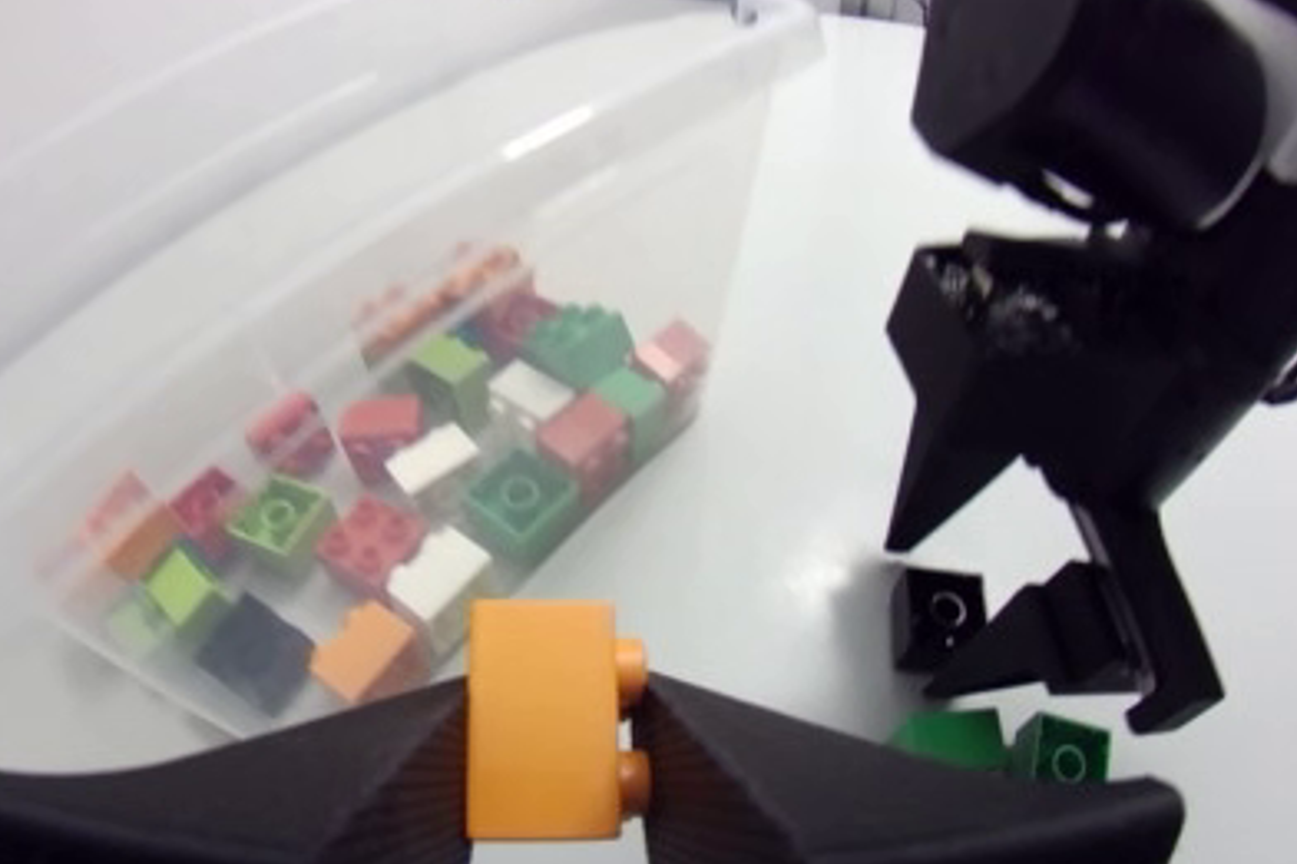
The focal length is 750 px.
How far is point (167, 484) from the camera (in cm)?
10.4
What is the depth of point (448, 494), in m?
0.198
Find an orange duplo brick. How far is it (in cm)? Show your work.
Pixel: (550, 720)
Edges: (557, 600), (557, 839)
Apparent size = 839 - 600 = 239 px
True size ~ 3.2 cm
Depth = focal length * true size / apparent size = 750 * 3.2 / 239 = 10.0 cm
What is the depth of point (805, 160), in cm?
47.6
